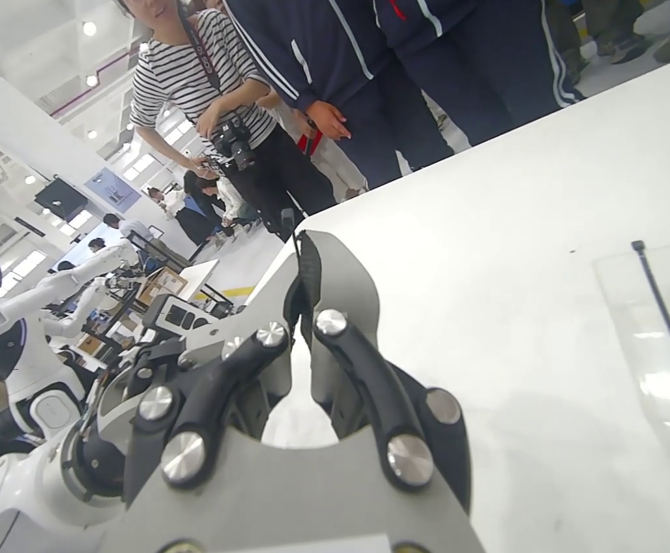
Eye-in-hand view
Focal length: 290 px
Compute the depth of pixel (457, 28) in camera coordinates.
The camera is 61.4 cm from pixel (457, 28).
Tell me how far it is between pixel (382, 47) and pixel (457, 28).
Around 19.1 cm.
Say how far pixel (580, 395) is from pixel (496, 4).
Somewhere around 75.6 cm.
